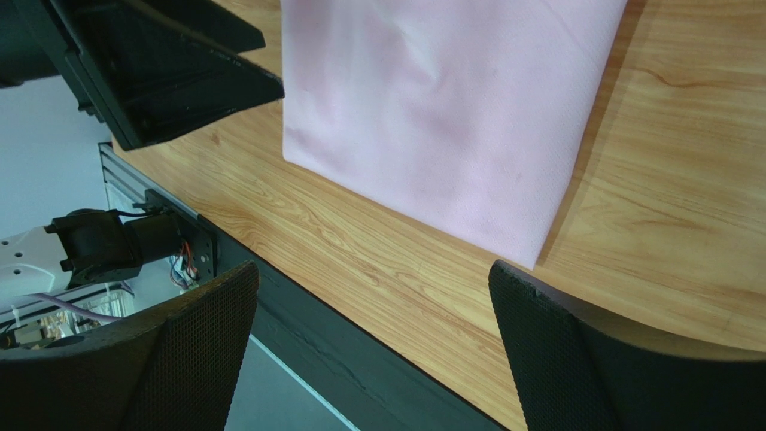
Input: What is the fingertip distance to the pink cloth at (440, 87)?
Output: About 5.8 in.
